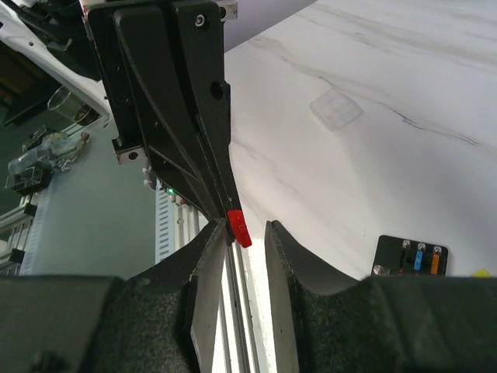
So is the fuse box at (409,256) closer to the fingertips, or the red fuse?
The red fuse.
